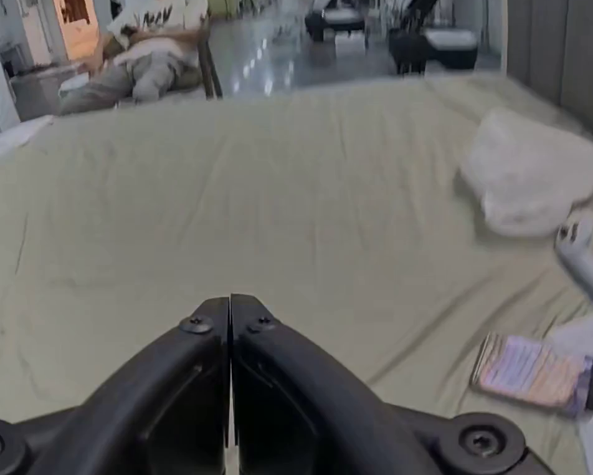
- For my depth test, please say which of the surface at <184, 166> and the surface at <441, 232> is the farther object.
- The surface at <184, 166>
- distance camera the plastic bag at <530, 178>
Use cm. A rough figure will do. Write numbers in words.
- Forty-eight centimetres
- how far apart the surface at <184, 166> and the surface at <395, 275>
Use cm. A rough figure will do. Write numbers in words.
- Fifty centimetres
